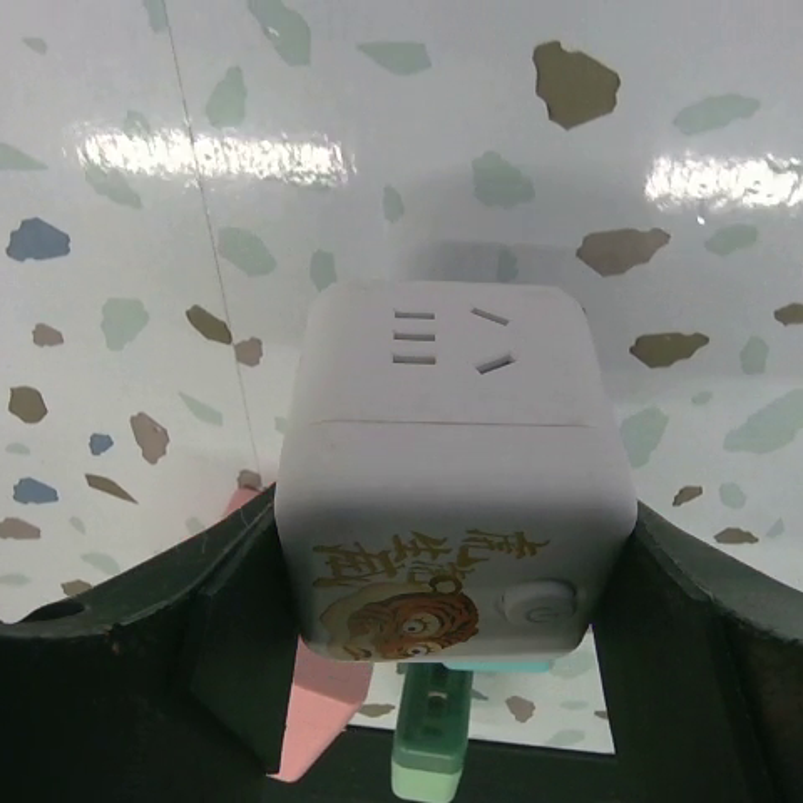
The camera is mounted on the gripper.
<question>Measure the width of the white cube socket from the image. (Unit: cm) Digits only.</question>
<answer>5.5</answer>
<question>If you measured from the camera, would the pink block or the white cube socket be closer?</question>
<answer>white cube socket</answer>
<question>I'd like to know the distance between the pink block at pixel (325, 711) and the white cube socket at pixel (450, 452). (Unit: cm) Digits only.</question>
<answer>11.9</answer>
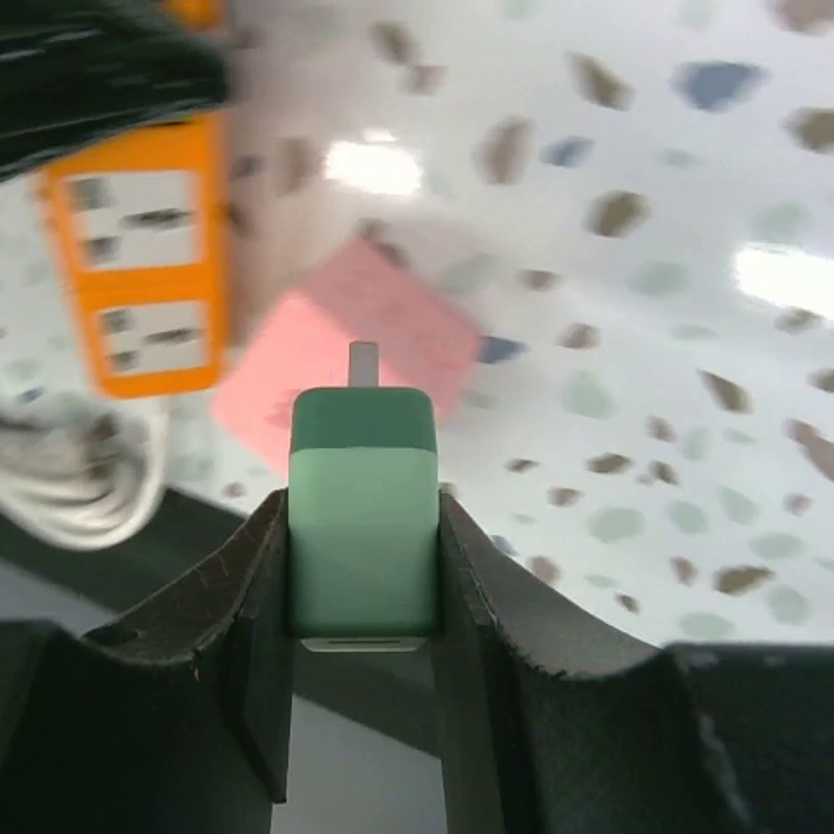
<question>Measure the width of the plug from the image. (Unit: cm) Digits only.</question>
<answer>2.7</answer>
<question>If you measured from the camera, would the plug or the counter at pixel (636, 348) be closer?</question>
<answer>plug</answer>
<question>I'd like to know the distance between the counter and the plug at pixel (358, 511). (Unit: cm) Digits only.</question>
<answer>14.8</answer>
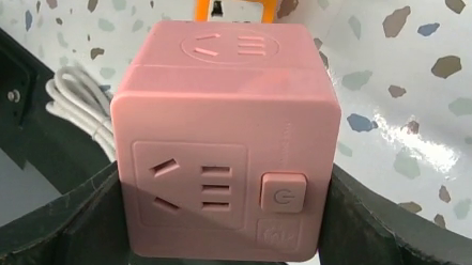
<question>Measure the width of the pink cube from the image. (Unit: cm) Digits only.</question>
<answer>5.7</answer>
